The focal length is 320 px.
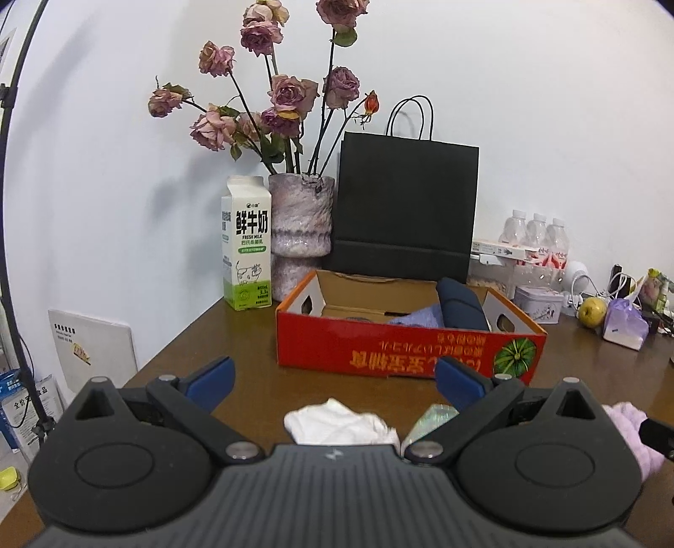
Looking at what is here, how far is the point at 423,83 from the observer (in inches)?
22.76

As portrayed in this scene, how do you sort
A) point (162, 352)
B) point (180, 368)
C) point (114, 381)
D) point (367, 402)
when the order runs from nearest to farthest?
point (367, 402)
point (180, 368)
point (162, 352)
point (114, 381)

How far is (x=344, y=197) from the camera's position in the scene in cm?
54.7

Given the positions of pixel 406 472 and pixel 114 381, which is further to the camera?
pixel 114 381

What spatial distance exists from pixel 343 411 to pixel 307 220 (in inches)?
13.90

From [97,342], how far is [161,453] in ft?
3.30

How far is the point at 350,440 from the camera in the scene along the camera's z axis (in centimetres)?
23.1

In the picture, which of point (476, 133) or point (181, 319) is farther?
point (181, 319)

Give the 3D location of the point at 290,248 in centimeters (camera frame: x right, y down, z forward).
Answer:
(-7.9, -5.8, 54.6)

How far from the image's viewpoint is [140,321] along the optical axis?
745mm

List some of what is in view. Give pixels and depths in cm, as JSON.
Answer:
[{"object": "red cardboard box", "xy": [405, 350], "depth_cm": 33.9}, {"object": "pale blue-purple fabric", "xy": [415, 316], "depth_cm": 41.1}, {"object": "dark navy roll", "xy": [459, 304], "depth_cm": 38.2}, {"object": "milk carton", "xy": [247, 249], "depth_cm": 52.0}, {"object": "black paper bag", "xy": [405, 207], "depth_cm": 54.1}, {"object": "crumpled white cloth", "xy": [337, 424], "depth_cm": 25.1}]

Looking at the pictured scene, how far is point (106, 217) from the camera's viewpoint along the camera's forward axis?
67.6 cm

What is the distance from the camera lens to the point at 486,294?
533mm

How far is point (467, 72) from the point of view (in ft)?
1.85

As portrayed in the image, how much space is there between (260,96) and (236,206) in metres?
0.31

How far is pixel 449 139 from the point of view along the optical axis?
608mm

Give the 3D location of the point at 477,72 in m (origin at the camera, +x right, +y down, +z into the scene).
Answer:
(0.331, -0.487, 0.560)

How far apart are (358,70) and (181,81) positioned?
428mm
